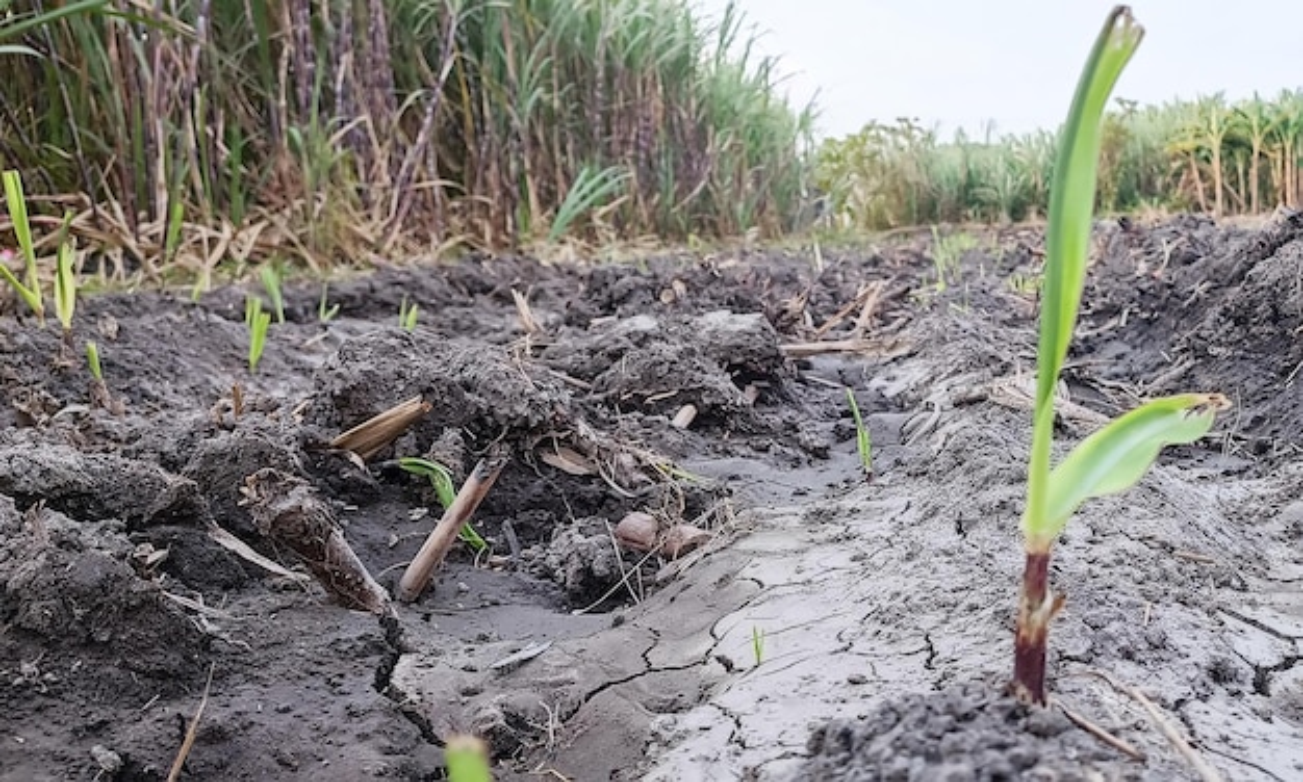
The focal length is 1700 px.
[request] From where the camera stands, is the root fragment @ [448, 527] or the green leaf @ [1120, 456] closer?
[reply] The green leaf is nearer.
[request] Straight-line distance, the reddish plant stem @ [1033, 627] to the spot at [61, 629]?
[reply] About 473 millimeters, straight-line.
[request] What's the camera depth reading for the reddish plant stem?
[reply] About 648 millimeters from the camera.
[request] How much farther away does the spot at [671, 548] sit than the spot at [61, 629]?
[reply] Around 242 millimeters, I think.
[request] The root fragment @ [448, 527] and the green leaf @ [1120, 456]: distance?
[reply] Close to 455 millimeters.
